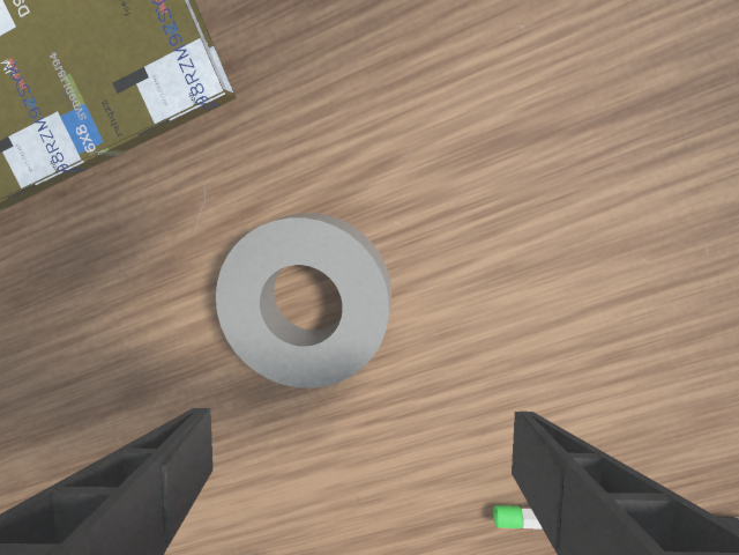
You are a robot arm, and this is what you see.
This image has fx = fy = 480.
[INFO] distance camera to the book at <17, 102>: 0.179 m.
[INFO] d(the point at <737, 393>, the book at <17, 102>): 0.300 m.
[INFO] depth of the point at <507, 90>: 0.173 m.
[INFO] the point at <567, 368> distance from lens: 0.194 m.
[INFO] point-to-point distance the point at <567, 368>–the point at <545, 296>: 0.032 m.
